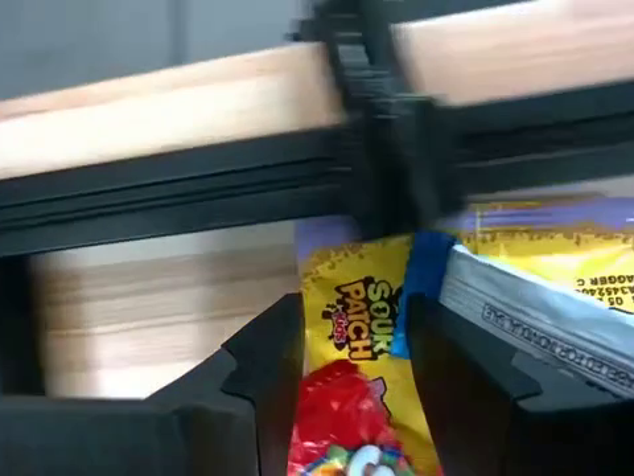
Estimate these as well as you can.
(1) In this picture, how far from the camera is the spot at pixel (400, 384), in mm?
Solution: Depth: 100 millimeters.
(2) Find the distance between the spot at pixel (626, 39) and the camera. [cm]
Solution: Roughly 8.3 centimeters.
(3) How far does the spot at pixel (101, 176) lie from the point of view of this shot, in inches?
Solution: 3.8 inches.
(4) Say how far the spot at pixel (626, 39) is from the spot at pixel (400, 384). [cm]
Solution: ~8.6 centimeters
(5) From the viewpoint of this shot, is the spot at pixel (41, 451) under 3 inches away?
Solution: yes
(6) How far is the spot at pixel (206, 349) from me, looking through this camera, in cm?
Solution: Close to 11.4 centimeters.
